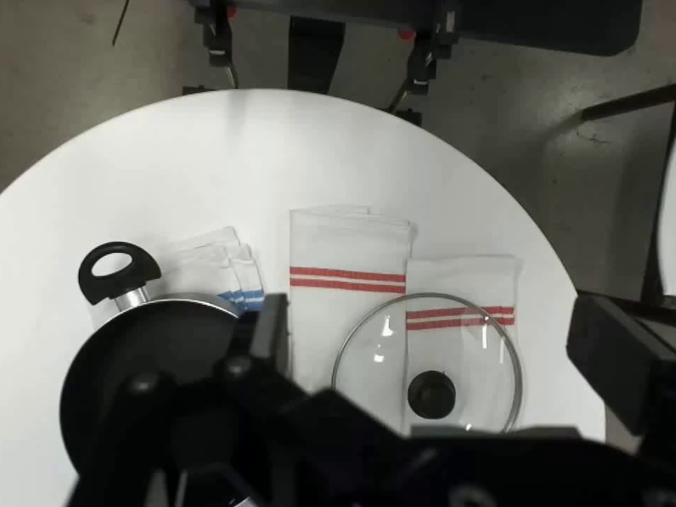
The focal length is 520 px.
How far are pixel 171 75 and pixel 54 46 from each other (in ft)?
1.04

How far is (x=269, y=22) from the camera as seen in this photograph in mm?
1412

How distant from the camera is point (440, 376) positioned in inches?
25.68

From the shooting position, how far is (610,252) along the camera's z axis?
1562mm

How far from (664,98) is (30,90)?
1.58 m

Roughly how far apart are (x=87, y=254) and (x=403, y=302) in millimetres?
385

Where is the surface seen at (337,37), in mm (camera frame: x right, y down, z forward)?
(-1, -287, 688)

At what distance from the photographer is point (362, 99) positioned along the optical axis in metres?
1.47

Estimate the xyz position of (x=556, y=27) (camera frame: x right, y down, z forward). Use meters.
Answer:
(0.199, -0.205, 0.474)

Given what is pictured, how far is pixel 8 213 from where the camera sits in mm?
634

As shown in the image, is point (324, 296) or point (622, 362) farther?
point (324, 296)

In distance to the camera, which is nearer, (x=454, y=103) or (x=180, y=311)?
(x=180, y=311)

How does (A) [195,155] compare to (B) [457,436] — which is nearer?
(B) [457,436]

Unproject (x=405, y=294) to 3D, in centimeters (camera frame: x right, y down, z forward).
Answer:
(8.7, 5.3, 66.7)

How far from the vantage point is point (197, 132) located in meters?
0.65

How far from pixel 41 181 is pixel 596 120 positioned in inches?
57.20

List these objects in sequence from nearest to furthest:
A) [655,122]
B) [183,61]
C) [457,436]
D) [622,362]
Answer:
[457,436] < [622,362] < [183,61] < [655,122]

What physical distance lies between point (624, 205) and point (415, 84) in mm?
1263

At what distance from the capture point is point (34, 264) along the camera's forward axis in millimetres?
637

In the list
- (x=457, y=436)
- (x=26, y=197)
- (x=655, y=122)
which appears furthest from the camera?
(x=655, y=122)

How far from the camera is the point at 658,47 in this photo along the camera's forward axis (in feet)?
5.06

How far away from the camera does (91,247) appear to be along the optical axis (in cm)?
64.2

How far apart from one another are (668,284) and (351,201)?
67.2 centimetres
